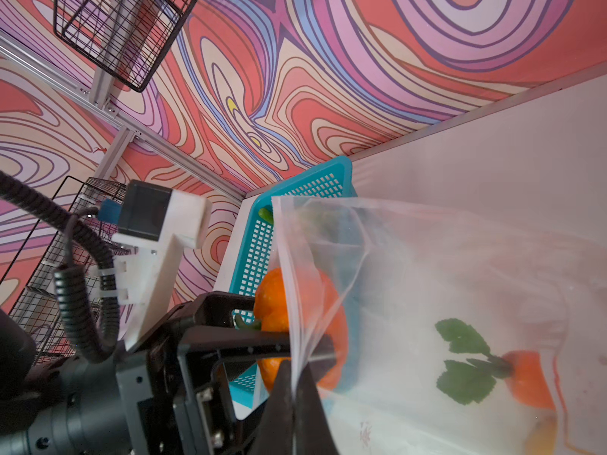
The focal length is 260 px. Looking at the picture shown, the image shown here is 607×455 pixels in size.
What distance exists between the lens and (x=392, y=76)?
42.7cm

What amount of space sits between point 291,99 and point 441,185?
1.056 feet

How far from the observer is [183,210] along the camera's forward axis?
14.9 cm

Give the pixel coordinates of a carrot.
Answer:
(524, 378)

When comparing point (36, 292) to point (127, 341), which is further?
point (36, 292)

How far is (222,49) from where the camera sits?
46.2 cm

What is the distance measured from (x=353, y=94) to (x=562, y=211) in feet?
1.12

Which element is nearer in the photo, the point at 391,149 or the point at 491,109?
the point at 491,109

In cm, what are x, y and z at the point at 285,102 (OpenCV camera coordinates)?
(-4.0, -24.4, 52.8)

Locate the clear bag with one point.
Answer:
(437, 275)

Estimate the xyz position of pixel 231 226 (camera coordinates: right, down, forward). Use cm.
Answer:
(-25.5, -0.4, 88.9)

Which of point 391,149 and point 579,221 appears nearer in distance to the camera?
point 579,221

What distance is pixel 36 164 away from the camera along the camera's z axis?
564 millimetres

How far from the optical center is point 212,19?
0.42 meters

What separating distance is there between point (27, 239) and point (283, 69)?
633 millimetres

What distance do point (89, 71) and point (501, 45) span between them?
79.6cm

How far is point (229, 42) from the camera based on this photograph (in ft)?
1.47

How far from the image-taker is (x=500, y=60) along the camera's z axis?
0.37 meters

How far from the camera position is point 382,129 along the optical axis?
0.52m
